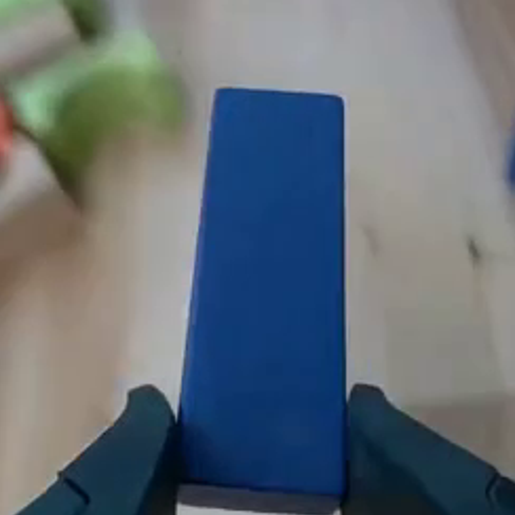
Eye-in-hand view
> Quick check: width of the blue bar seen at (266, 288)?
2.3 cm
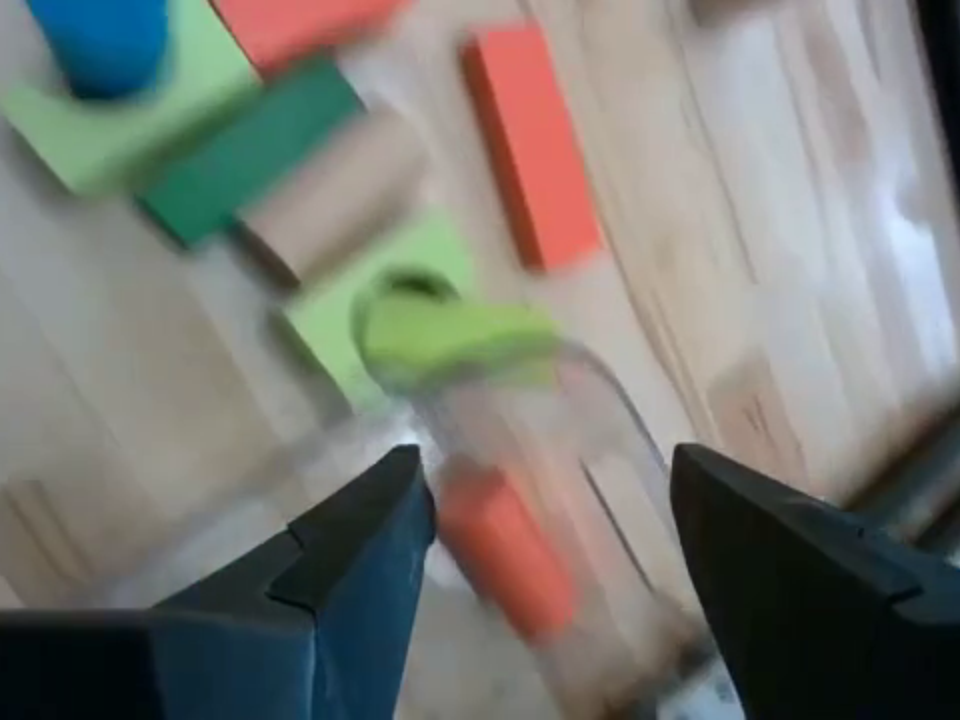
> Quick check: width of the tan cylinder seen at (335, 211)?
2.9 cm
